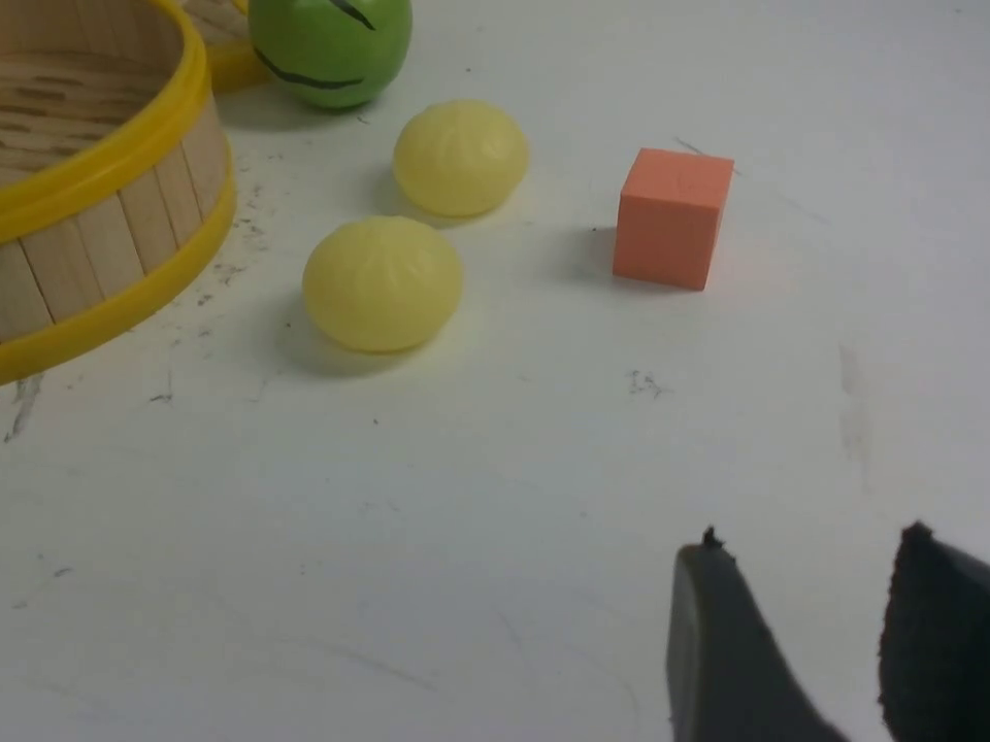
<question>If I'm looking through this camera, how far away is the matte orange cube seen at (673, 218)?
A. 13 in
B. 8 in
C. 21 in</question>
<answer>A. 13 in</answer>
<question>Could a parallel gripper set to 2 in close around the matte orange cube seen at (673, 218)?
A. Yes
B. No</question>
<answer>A. Yes</answer>
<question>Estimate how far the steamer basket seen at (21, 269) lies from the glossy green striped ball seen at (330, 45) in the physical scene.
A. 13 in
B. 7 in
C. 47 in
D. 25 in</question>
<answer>B. 7 in</answer>
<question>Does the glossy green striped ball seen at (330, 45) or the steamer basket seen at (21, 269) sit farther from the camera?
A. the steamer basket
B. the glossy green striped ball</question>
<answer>B. the glossy green striped ball</answer>
